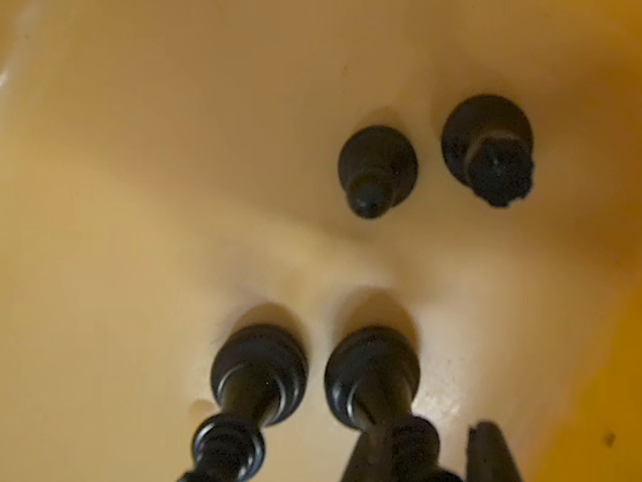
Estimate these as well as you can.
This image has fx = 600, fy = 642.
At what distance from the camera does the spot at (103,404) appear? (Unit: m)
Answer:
Its depth is about 0.153 m.
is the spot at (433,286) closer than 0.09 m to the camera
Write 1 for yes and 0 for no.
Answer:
0
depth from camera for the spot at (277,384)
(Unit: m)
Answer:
About 0.132 m.
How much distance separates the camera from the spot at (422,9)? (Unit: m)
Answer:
I'd say 0.110 m.
